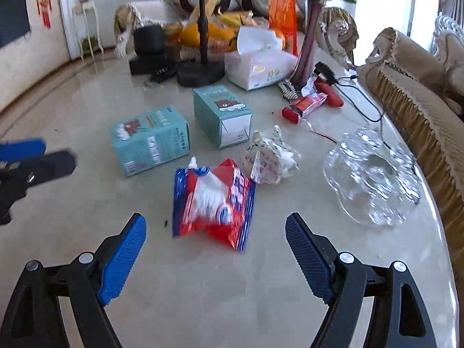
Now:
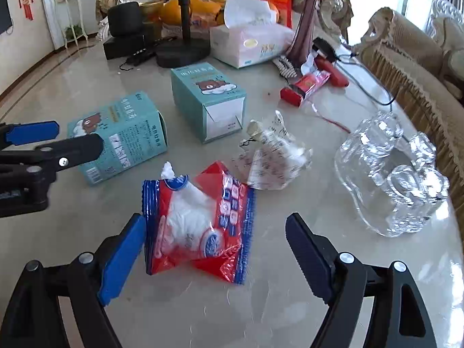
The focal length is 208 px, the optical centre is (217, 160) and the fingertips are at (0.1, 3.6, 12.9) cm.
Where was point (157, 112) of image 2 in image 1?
[184, 122]
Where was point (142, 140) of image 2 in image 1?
[172, 143]
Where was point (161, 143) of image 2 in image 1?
[186, 147]
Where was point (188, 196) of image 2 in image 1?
[209, 181]
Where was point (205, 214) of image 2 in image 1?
[221, 193]
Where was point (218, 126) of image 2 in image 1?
[231, 135]
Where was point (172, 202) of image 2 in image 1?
[197, 184]
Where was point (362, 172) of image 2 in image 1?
[346, 175]
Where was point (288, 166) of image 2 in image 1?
[280, 164]
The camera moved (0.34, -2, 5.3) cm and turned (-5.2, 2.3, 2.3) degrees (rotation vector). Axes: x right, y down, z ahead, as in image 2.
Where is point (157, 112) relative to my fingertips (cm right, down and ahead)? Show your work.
Match in image 1: (184, 122)
Lens distortion: too large to triangulate
Depth ~ 16.3 cm
Right of the camera ~ -5.0 cm
Down from the camera ~ -3.9 cm
Offset = (right, down, depth) - fingertips = (-5.0, -3.9, 16.3) - (0.1, 3.6, 12.9) = (-5.1, -7.5, 3.4) cm
Between the fingers? no
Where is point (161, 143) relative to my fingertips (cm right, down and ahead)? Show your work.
Match in image 1: (186, 147)
Lens distortion: small
Without the rotation = (186, 147) rotated by (5.2, -2.3, -2.3) degrees = (176, 129)
Shift in x = 176 - 161 = 15 px
Pixels from centre = 176 - 217 = -41 px
Depth = (focal length * move right - pixels from centre * move ahead) / shift = (208 * 0.34 - (-41) * 5.3) / 15 = (70.72 - (-217.3)) / 15 = 288.02 / 15 = 19.2 cm
Right of the camera = (x - centre x) * depth / focal length = (161 - 217) * 19.2 / 208 = -5.2 cm
Down from the camera = (y - centre y) * depth / focal length = (143 - 160) * 19.2 / 208 = -1.6 cm
Offset = (right, down, depth) - fingertips = (-5.2, -1.6, 19.2) - (0.1, 3.6, 12.9) = (-5.3, -5.2, 6.3) cm
Between the fingers? no
